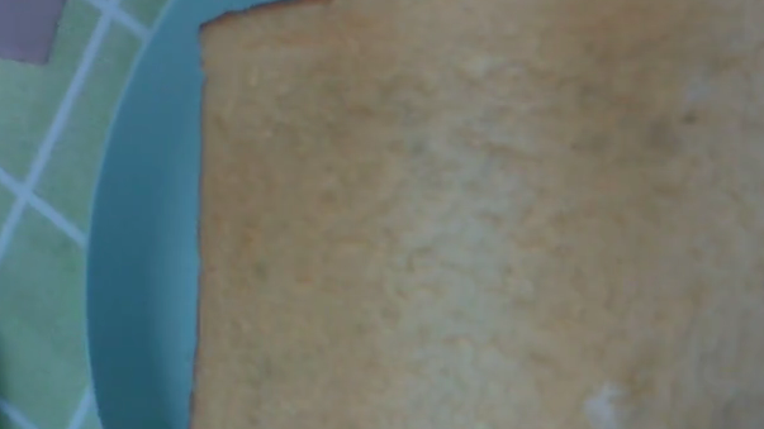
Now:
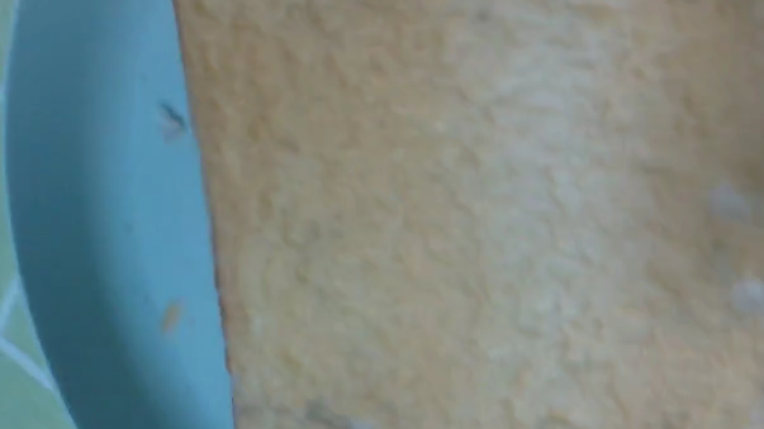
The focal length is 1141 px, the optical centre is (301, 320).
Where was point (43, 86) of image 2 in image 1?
[123, 228]
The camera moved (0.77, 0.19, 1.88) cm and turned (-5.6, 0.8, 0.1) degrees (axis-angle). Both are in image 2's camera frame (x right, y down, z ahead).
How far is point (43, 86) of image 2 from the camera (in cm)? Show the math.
Match in image 1: (123, 228)
Lens distortion: small
Without the rotation = (123, 228) rotated by (5.6, -0.8, -0.1) degrees = (104, 114)
Shift in x = 104 - 43 = 61 px
Pixels from centre = 104 - 301 = -197 px
Depth = (focal length * move right - pixels from centre * move ahead) / shift = (1141 * 0.77 - (-197) * 1.88) / 61 = (878.57 - (-370.36)) / 61 = 1248.93 / 61 = 20.5 cm
